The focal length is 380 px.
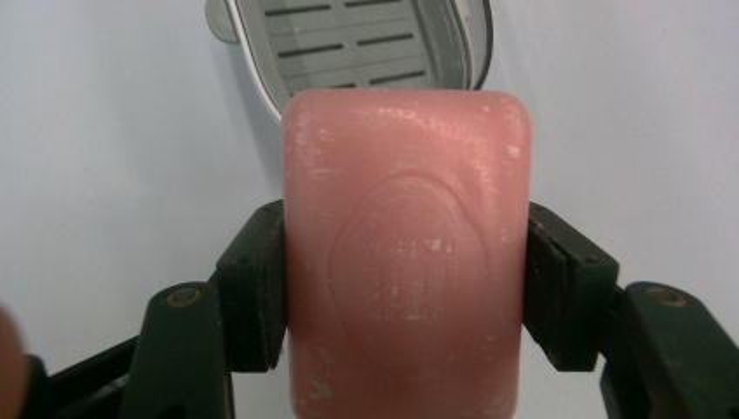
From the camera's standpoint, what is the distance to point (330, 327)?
0.257 feet

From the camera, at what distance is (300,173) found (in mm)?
75

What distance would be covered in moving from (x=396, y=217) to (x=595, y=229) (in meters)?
0.15

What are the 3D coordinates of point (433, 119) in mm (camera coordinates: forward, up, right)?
(72, 17, 12)

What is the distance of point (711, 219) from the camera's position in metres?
0.18

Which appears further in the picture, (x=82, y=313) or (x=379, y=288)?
(x=82, y=313)

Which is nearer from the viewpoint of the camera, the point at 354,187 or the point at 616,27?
the point at 354,187

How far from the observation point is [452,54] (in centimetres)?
16.6

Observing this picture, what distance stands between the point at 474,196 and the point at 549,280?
2.2 centimetres

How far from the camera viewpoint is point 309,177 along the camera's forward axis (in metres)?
0.07

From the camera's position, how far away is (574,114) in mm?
182

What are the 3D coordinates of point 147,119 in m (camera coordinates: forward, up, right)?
(0.175, 0.041, -0.103)

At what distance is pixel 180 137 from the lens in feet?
0.57

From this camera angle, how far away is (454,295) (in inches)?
2.99

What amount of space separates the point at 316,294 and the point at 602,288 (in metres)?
0.05

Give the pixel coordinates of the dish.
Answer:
(366, 44)

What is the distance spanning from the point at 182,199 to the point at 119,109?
0.05m
